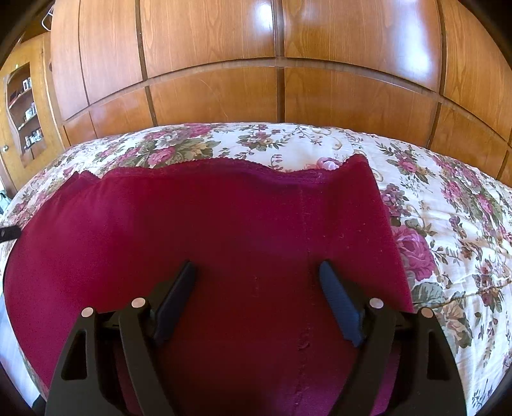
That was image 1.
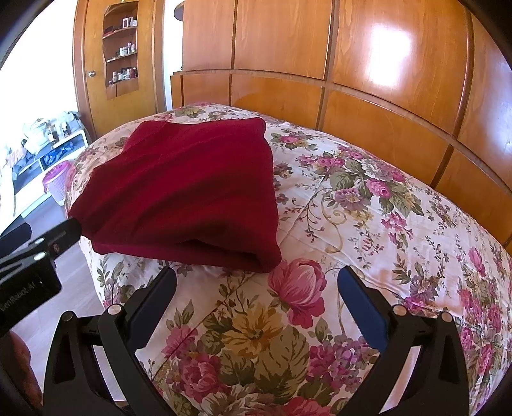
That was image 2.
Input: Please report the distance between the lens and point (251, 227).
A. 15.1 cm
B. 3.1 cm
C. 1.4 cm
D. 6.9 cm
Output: A
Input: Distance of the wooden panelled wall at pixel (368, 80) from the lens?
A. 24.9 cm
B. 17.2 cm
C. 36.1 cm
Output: C
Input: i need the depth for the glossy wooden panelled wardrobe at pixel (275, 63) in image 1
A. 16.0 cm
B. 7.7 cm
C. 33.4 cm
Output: C
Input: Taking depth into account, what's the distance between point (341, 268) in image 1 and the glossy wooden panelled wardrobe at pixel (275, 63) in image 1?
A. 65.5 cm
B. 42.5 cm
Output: B
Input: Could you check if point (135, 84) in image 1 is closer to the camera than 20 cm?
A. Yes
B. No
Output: B
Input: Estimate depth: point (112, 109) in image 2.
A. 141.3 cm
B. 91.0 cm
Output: A
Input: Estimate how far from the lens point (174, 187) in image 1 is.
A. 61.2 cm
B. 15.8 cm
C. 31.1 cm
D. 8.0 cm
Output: B
